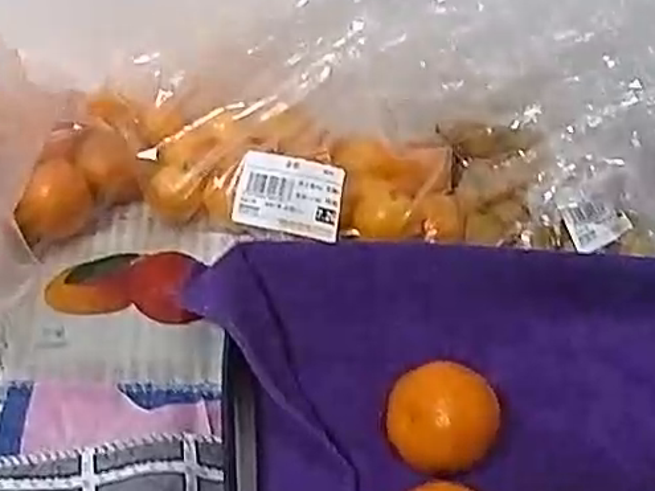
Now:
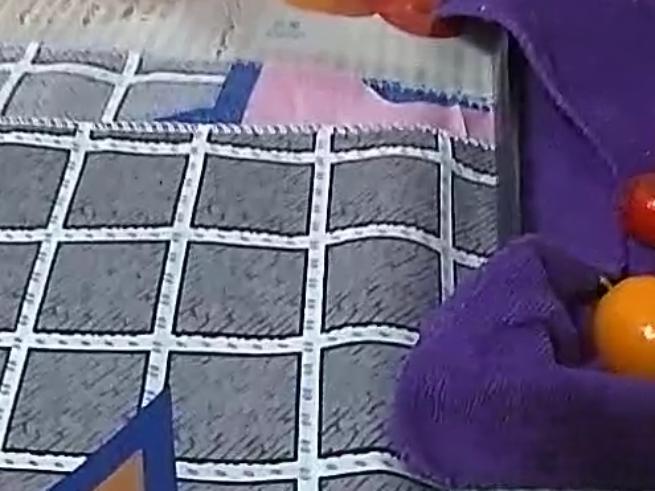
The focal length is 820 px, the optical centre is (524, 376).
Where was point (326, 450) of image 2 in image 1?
out of view
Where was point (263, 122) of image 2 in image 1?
[37, 449]
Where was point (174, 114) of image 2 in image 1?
out of view
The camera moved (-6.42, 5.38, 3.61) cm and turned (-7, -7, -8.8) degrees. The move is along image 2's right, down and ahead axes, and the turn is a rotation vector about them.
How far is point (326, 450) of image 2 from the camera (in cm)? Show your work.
Match in image 1: out of view, so can't triangulate
Depth ≈ 19.7 cm
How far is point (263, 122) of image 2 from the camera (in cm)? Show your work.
Match in image 1: (37, 449)
Lens distortion: too large to triangulate
Depth ≈ 26.3 cm
